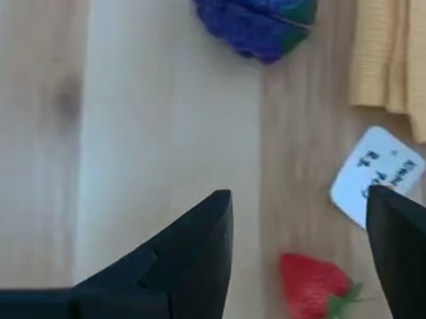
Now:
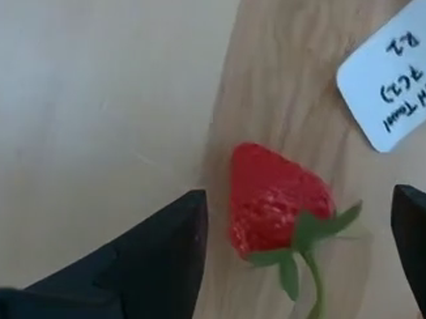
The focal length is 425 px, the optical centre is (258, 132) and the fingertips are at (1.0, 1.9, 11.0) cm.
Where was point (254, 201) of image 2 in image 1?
[301, 294]
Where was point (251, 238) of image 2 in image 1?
[304, 316]
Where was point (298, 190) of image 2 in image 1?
[326, 280]
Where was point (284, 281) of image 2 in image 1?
out of view
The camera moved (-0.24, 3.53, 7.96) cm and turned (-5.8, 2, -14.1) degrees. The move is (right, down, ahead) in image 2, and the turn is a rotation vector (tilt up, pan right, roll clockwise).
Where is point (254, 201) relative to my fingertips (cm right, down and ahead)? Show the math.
Same point in image 1: (301, 294)
Lens distortion: small
Corrected for the turn = (301, 294) rotated by (5.8, -2, 14.1) degrees = (251, 250)
Disparity in y = 250 − 201 = 49 px
Pixels from centre = 250 − 132 = 118 px
Depth = (focal length × move down − pixels from centre × move ahead) / disparity = (425 × 3.53 − 118 × 7.96) / 49 = (1500.25 − 939.28) / 49 = 560.97 / 49 = 11.4 cm
Right of the camera = (x − centre x) × depth / focal length = (254 − 258) × 11.4 / 425 = -0.1 cm
Down from the camera = (y − centre y) × depth / focal length = (201 − 132) × 11.4 / 425 = 1.9 cm
From the fingertips = (right, down, depth) − fingertips = (-0.1, 1.9, 11.4) − (1.0, 1.9, 11.0) = (-1.1, 0.0, 0.4) cm
Would the fingertips close on that exact spot? yes
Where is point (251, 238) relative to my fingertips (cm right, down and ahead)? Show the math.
Same point in image 1: (304, 316)
Lens distortion: small
Corrected for the turn = (304, 316) rotated by (5.8, -2, 14.1) degrees = (249, 271)
Disparity in y = 271 − 238 = 33 px
Pixels from centre = 271 − 132 = 139 px
Depth = (focal length × move down − pixels from centre × move ahead) / disparity = (425 × 3.53 − 139 × 7.96) / 33 = (1500.25 − 1106.44) / 33 = 393.81 / 33 = 11.9 cm
Right of the camera = (x − centre x) × depth / focal length = (251 − 258) × 11.9 / 425 = -0.2 cm
Down from the camera = (y − centre y) × depth / focal length = (238 − 132) × 11.9 / 425 = 3.0 cm
From the fingertips = (right, down, depth) − fingertips = (-0.2, 3.0, 11.9) − (1.0, 1.9, 11.0) = (-1.2, 1.1, 0.9) cm
Would the fingertips close on that exact spot? maybe
